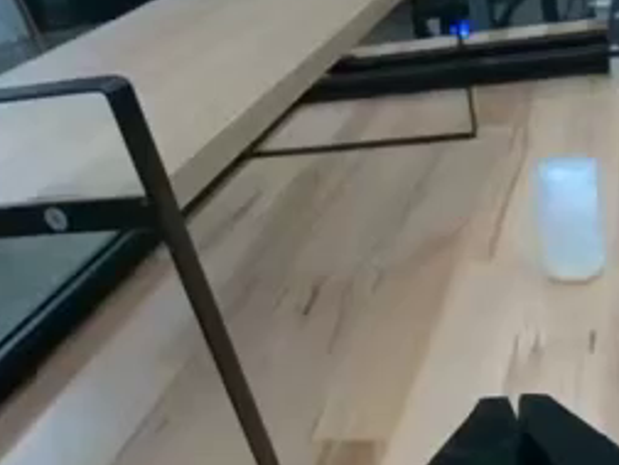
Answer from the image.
measured distance the point at (433, 414) to the point at (487, 303) (centimetres)	9
depth diff the point at (433, 414) - the point at (170, 222) (centimetres)	10
distance from camera to the point at (89, 104) (centimetres)	35
camera depth of the point at (281, 207) (centimetres)	60
